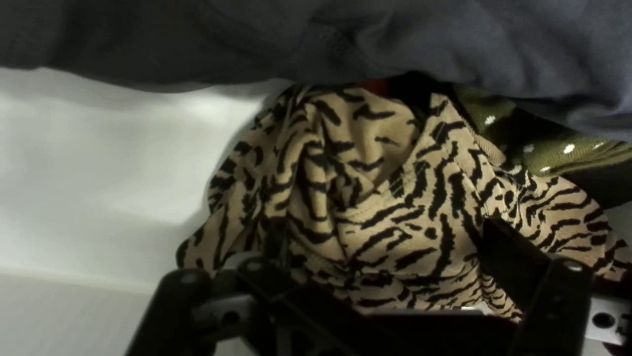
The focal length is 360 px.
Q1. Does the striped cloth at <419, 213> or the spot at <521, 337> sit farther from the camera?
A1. striped cloth at <419, 213>

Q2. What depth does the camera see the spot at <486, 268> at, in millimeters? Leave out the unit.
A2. 157

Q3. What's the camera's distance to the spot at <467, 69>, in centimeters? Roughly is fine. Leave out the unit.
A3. 12

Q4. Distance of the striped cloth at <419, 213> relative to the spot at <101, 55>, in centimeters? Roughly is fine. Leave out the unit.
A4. 12

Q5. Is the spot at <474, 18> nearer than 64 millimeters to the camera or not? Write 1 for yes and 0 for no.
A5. 0

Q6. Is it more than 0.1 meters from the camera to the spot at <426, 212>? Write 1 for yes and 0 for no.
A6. 1

